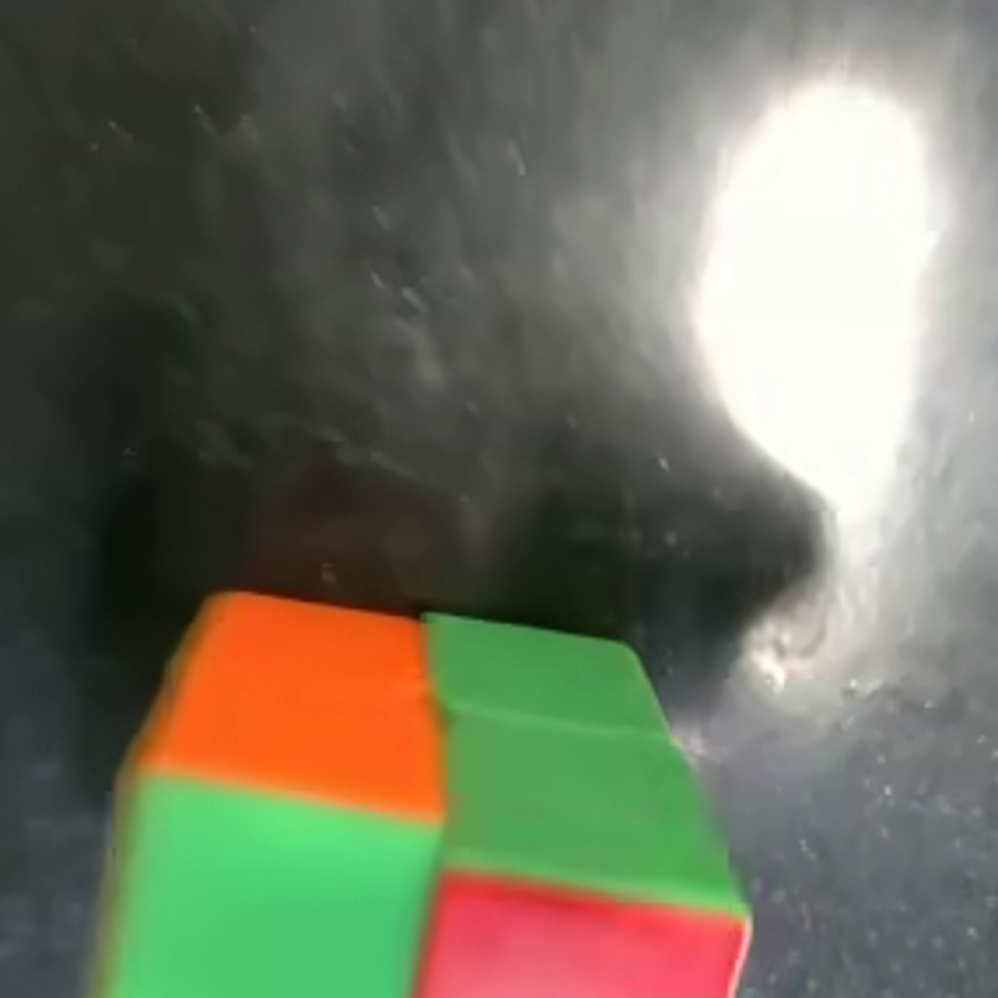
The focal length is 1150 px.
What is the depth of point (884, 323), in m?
0.138
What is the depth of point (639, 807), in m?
0.103
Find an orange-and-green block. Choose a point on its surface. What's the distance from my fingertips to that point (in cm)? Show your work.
Where the fingertips would meet: at (390, 776), depth ≈ 9.9 cm
Orange-and-green block: at (418, 852), depth ≈ 9.2 cm
Forward = object depth − fingertip depth = 9.2 − 9.9 = -0.7 cm
Right of the fingertips ≈ 0.2 cm
Down from the fingertips ≈ 0.4 cm
Total distance = √(forward² + right² + down²) = √((-0.7)² + 0.2² + 0.4²) = 0.8 cm
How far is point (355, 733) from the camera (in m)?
0.106
